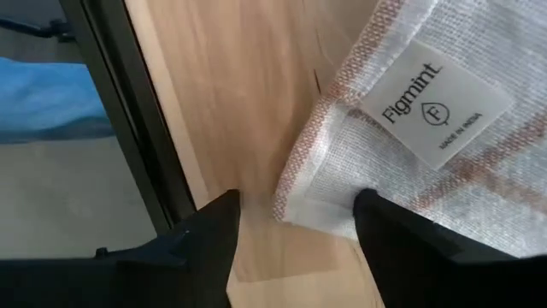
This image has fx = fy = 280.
1. Distance between the sewn-on label @ (436, 108) and the spot at (212, 175) please
8.1cm
2. How far does the spot at (245, 149) sit from the spot at (410, 268)?
6.1cm
3. quick q: the spot at (212, 175) farther from cam than the spot at (410, 268)?
yes
4. Find the distance between the sewn-on label @ (436, 108) and the camera.
9.1cm
5. How far away from the viewer does the spot at (245, 149) sit?
9.8cm
6. Checking: how far is the spot at (214, 27) from my camera right now?
8.4cm
